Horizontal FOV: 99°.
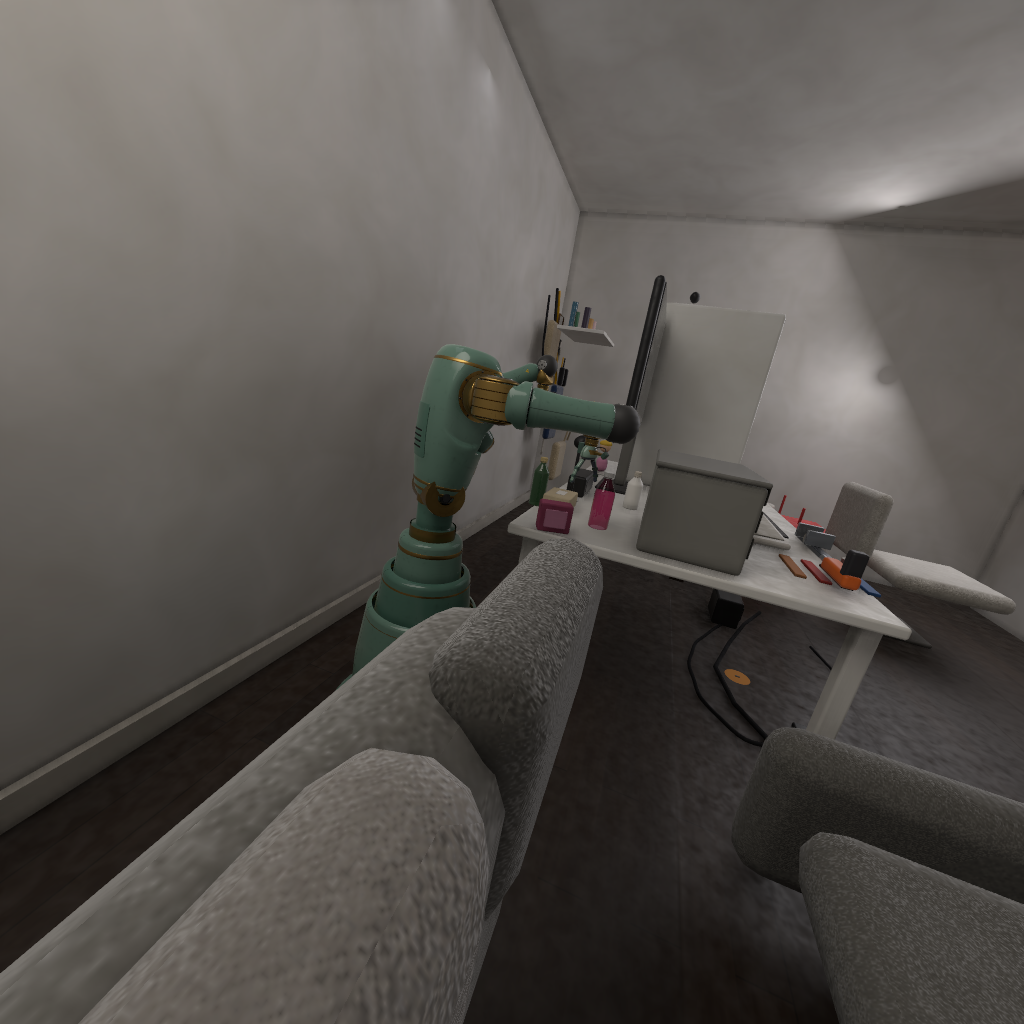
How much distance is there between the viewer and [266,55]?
1088 mm

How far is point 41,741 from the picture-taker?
0.99 metres

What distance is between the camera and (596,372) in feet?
13.62

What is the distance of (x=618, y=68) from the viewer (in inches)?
85.60

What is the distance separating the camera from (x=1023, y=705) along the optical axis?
7.145ft

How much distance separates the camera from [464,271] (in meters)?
2.25

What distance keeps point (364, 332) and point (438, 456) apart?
952mm

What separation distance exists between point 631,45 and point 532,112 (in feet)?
2.31

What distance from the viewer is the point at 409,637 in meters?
0.46

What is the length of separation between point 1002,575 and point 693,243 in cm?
355.8

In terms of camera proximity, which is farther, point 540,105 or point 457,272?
point 540,105

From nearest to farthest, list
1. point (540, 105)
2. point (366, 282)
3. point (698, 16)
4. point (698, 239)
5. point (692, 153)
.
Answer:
point (366, 282) < point (698, 16) < point (540, 105) < point (692, 153) < point (698, 239)

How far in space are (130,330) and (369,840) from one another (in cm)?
121.2

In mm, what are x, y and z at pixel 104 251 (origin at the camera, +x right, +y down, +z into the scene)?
(-834, -533, 886)

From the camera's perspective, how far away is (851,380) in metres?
3.52

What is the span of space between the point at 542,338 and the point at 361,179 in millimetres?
2462

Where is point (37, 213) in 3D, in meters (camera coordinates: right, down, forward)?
(-0.861, -0.542, 0.786)

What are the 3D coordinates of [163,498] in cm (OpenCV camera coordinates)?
(-89.5, -3.5, 111.3)

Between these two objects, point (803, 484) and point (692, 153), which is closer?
point (692, 153)

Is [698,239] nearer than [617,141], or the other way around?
[617,141]

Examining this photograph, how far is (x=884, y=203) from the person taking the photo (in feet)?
9.71

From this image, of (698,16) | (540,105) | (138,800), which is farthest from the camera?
(540,105)

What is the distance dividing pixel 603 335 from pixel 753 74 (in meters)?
1.40
